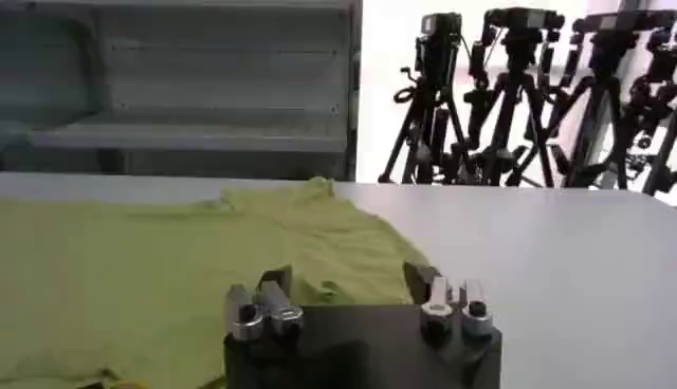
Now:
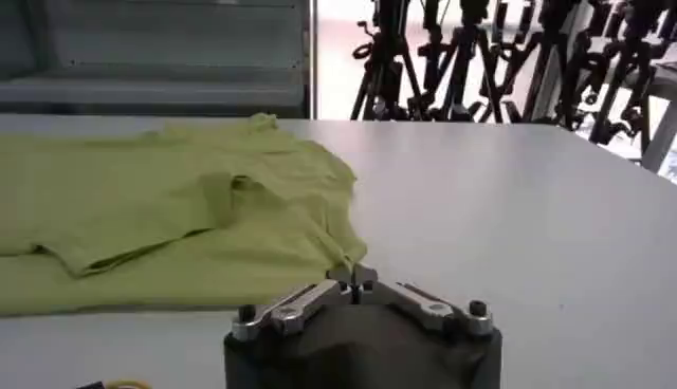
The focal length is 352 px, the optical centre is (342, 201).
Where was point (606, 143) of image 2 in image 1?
[667, 190]
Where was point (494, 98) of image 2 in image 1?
[541, 144]
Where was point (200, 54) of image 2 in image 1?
[242, 97]
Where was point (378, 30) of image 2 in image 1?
[419, 74]
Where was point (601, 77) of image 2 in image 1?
[655, 120]
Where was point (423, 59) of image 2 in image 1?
[468, 106]
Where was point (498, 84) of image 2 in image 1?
[544, 126]
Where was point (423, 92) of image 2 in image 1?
[467, 137]
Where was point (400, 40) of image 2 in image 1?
[445, 87]
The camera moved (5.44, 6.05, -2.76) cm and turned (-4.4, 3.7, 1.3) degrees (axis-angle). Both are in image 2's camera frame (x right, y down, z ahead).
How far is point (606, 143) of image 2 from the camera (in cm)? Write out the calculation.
In image 1: (667, 190)
Lens distortion: small
Corrected for the turn = (667, 190) rotated by (4.4, -3.7, -1.3) degrees = (628, 157)
Shift in x = 628 − 606 = 22 px
Pixels from centre = 628 − 342 = 286 px
Depth = (focal length × move right − pixels from centre × move ahead) ÷ shift = (352 × 5.44 − 286 × (-2.76)) ÷ 22 = (1914.88 − (-789.36)) ÷ 22 = 2704.24 ÷ 22 = 122.9 cm
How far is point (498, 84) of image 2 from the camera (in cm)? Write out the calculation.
In image 1: (544, 126)
Lens distortion: small
Corrected for the turn = (544, 126) rotated by (4.4, -3.7, -1.3) degrees = (516, 96)
Shift in x = 516 − 498 = 18 px
Pixels from centre = 516 − 342 = 174 px
Depth = (focal length × move right − pixels from centre × move ahead) ÷ shift = (352 × 5.44 − 174 × (-2.76)) ÷ 18 = (1914.88 − (-480.24)) ÷ 18 = 2395.12 ÷ 18 = 133.1 cm
